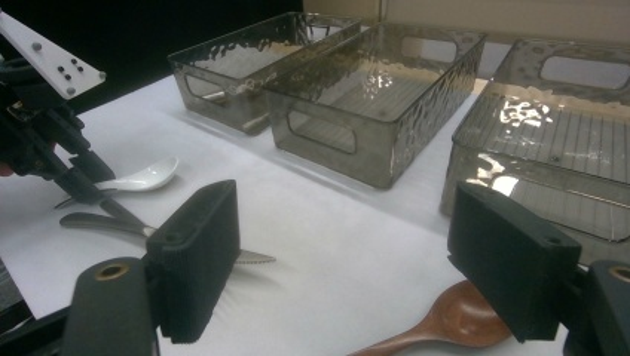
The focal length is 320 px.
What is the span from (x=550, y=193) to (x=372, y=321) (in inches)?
8.11

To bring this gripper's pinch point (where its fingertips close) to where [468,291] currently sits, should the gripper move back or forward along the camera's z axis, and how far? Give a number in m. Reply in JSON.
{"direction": "forward", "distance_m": 0.101}

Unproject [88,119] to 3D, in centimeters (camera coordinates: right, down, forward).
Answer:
(-33.6, -8.8, 47.7)

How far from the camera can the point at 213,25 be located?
0.69m

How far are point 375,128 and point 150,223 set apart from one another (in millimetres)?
226

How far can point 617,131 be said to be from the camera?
1.174 ft

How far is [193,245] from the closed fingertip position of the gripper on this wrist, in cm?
5.8

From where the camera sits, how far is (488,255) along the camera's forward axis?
0.278 feet

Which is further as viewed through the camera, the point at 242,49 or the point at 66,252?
the point at 242,49

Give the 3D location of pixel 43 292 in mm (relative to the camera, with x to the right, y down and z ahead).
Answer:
(-216, 92, 256)

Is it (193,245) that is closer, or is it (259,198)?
(193,245)

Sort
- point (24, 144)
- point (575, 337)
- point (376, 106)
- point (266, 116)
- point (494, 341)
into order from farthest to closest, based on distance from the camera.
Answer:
point (376, 106) → point (266, 116) → point (24, 144) → point (494, 341) → point (575, 337)

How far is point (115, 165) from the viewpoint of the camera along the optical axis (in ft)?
1.26

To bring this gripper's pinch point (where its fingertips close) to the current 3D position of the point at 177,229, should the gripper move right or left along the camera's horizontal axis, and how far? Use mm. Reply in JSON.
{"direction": "left", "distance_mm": 38}

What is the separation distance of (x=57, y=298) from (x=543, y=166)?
14.41 inches

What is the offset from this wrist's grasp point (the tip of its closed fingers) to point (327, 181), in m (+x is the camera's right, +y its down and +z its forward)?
(0.005, -0.003, 0.218)

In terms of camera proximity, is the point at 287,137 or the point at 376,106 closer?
the point at 287,137

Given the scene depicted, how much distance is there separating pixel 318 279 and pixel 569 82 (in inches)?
15.52

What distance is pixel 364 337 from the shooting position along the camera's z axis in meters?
0.21

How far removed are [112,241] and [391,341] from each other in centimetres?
25.4

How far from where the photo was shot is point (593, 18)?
0.71 metres

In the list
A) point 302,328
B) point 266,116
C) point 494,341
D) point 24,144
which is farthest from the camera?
point 266,116

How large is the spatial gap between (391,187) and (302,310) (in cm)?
14.7

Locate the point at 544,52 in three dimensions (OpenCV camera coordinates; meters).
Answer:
(0.275, -0.151, 0.382)

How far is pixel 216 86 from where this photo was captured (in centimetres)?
40.2

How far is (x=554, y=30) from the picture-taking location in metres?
0.77

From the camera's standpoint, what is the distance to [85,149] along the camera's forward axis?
0.33 metres
